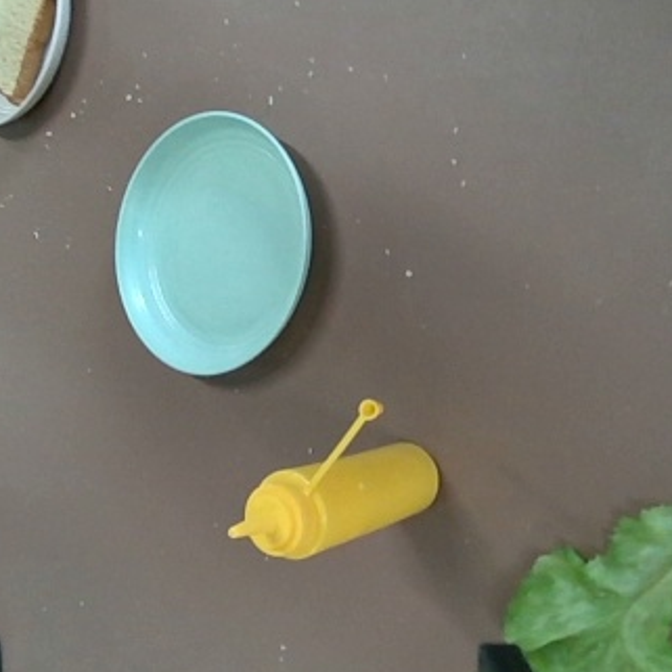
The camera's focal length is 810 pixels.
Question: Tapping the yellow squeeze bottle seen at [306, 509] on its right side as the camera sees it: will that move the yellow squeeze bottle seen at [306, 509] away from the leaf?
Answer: yes

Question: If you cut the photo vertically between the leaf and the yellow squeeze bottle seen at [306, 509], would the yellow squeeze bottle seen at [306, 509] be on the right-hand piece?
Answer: no

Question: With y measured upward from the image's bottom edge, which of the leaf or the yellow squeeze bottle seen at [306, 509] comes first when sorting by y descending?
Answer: the yellow squeeze bottle

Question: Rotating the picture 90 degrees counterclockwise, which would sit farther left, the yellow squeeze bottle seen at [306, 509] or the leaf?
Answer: the yellow squeeze bottle

